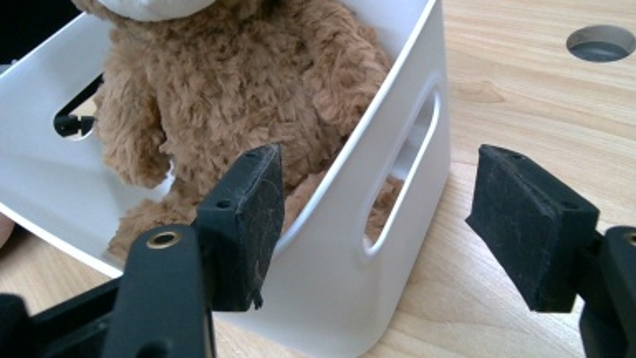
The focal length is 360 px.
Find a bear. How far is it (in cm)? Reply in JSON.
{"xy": [239, 91], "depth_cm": 19.3}
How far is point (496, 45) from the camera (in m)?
0.333
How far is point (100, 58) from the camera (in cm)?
27.1
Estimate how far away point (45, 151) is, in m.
0.251
